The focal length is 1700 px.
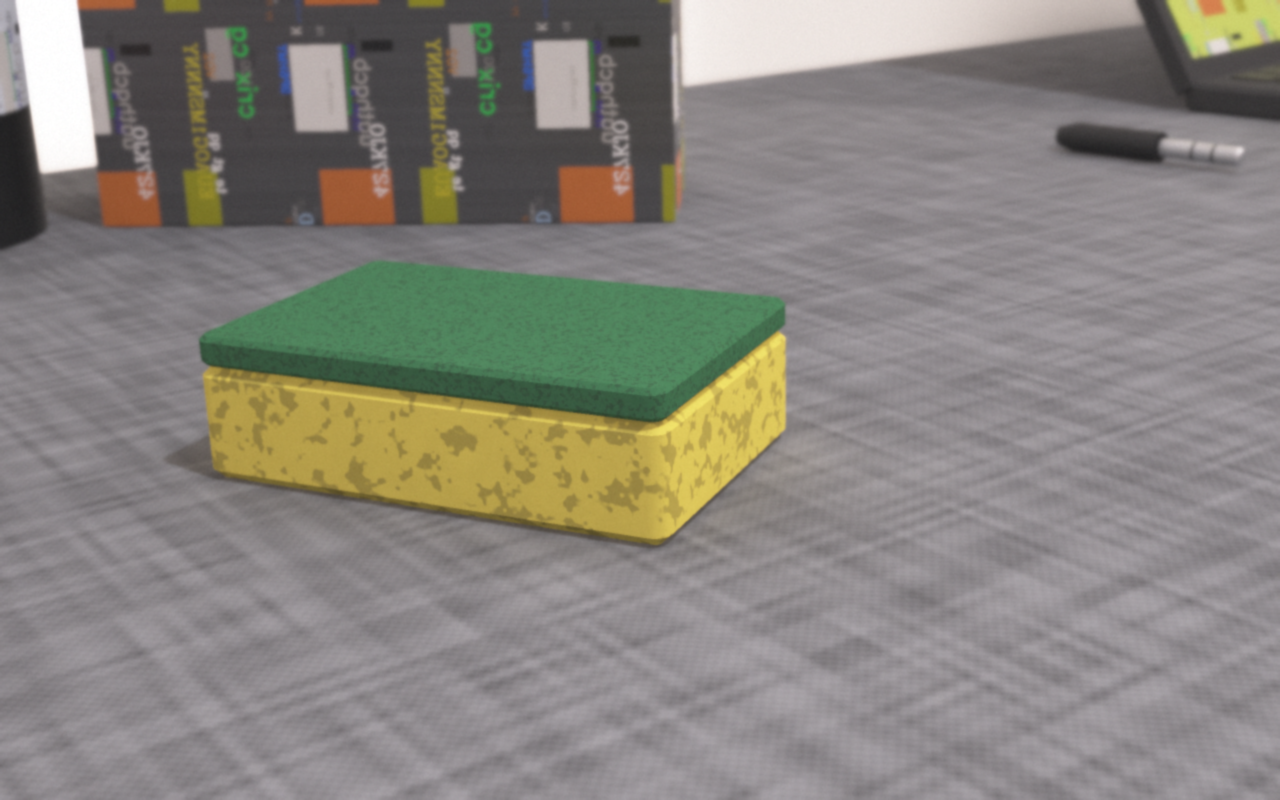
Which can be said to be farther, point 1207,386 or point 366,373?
point 1207,386

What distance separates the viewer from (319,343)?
0.31 meters

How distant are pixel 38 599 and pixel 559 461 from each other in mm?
88

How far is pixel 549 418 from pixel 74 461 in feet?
0.36

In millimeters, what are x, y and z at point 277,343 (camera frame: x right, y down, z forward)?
(-67, -10, 312)

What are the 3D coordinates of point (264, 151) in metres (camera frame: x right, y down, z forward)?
(-0.116, -0.077, 0.527)

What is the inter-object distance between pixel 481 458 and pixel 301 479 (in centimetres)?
4.0

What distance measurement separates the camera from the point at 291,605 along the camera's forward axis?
0.895 ft

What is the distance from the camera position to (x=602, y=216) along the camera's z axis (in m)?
0.53

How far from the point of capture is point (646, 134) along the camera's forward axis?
51.6 centimetres

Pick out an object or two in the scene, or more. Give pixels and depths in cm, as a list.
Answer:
- plug [1141, 145]: 59.2 cm

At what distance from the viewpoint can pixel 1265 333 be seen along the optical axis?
1.311 ft

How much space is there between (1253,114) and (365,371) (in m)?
0.48

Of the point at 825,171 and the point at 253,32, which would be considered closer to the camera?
the point at 253,32

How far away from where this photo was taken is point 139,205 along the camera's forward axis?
536 mm

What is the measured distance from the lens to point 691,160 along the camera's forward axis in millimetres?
621

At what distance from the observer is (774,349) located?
32.8 centimetres
